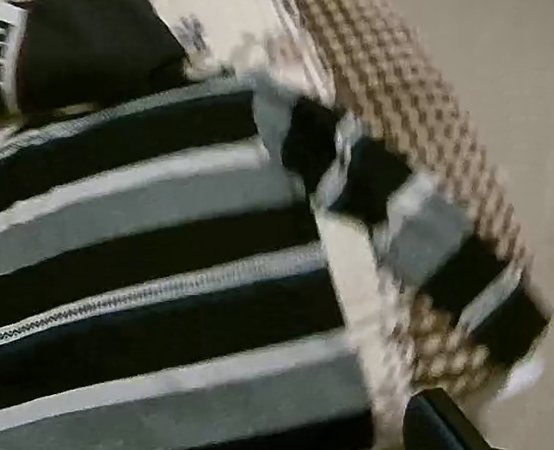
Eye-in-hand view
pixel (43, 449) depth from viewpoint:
470 mm
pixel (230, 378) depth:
511 mm
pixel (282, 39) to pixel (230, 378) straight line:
456 mm
